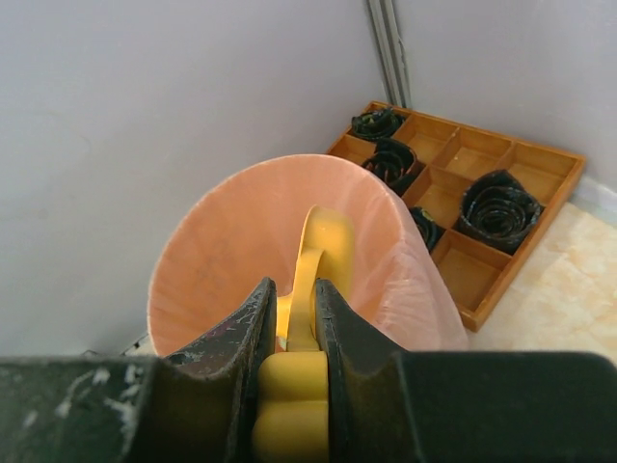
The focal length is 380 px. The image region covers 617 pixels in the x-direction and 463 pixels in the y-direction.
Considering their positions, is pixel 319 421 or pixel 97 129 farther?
pixel 97 129

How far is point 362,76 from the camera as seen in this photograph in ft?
2.116

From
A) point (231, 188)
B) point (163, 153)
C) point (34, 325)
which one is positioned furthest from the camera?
point (34, 325)

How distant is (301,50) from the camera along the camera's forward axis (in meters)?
0.556

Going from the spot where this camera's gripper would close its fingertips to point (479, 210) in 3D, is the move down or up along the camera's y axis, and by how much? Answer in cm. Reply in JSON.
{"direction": "up", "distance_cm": 5.1}

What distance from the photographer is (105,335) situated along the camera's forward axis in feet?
2.161

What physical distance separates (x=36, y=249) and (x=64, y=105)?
204mm

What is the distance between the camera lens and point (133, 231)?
57.2 centimetres

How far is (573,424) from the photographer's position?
31mm

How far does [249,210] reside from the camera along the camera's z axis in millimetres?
408

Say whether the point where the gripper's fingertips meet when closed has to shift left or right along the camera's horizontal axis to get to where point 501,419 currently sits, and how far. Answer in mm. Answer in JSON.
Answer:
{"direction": "right", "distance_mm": 20}

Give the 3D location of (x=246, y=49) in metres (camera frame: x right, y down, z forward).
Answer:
(-0.084, -0.251, 0.510)

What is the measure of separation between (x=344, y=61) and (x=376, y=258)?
1.314 feet

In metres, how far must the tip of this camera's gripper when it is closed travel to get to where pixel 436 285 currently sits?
0.169

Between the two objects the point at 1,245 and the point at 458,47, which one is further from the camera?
the point at 458,47

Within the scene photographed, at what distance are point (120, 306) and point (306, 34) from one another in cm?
52.9

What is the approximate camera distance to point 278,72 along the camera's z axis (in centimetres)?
55.5

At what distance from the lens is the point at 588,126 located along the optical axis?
1.453ft

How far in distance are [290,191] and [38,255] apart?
378 millimetres

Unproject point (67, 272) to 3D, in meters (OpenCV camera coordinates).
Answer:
(-0.354, 0.056, 0.552)

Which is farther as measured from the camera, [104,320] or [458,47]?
[104,320]

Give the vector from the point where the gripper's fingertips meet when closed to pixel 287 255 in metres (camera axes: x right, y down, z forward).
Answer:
(-0.021, 0.004, 0.305)

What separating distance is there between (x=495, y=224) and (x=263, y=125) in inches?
14.29

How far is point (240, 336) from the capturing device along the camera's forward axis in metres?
0.088

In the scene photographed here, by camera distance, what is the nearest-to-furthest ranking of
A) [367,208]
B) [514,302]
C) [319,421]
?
[319,421] → [367,208] → [514,302]

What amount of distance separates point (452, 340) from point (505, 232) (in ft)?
0.688

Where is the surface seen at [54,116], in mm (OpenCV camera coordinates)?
(-293, -137, 431)
